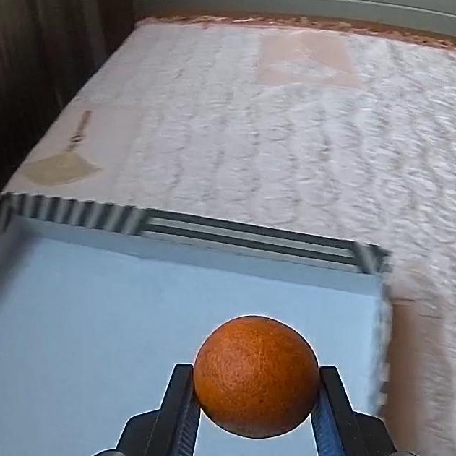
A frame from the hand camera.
Question: Suppose the lens faces south horizontally: is the chevron-striped cardboard tray at x=56, y=329 more to the east or west of the image centre?
(A) east (B) west
Answer: (A) east

Question: Which vertical rule-of-thirds line is the chevron-striped cardboard tray at x=56, y=329 farther from: right or left?
(A) right (B) left
Answer: (A) right

